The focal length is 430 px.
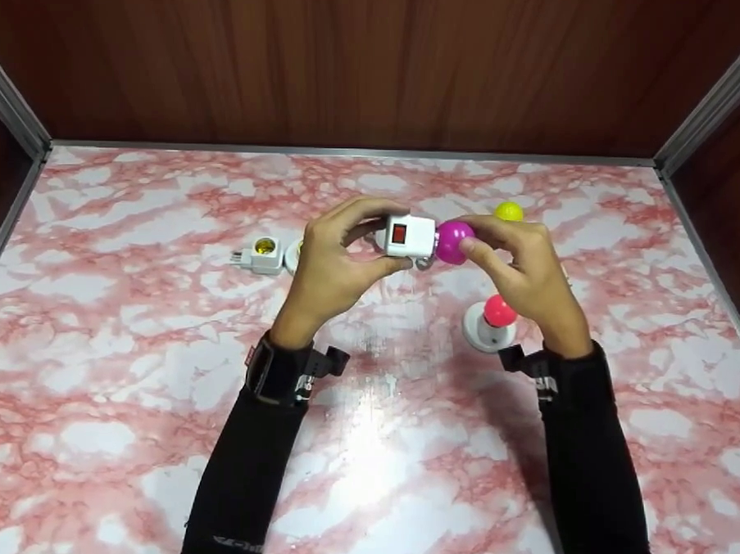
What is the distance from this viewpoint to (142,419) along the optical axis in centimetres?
52.6

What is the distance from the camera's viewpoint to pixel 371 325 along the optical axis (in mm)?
618

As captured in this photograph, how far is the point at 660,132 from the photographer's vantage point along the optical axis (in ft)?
2.712

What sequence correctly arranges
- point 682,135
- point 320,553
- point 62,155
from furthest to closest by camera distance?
point 682,135
point 62,155
point 320,553

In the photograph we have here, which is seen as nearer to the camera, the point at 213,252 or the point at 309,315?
the point at 309,315

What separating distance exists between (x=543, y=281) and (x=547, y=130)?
532mm

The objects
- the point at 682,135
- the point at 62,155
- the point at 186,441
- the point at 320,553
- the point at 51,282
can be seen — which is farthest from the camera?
the point at 682,135

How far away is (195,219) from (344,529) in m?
0.493

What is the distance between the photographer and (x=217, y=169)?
74.6 cm

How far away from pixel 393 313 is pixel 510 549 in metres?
0.316

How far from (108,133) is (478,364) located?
2.456 feet

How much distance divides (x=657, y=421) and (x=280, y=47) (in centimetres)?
76.0

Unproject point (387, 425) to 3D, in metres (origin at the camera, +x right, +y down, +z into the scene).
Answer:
(0.022, 0.189, 0.549)

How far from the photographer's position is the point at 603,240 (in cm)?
73.2

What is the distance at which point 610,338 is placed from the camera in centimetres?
63.9

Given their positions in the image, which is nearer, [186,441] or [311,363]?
[311,363]

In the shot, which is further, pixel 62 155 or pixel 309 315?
pixel 62 155

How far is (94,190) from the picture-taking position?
701 millimetres

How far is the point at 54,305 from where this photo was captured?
1.950 feet

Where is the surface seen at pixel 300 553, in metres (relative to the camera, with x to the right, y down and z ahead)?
(-0.076, 0.301, 0.471)

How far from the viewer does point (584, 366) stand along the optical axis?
414 mm

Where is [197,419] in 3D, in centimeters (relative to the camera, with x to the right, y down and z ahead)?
(-21.3, 17.7, 53.3)

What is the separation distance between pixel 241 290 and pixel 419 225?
32.5cm
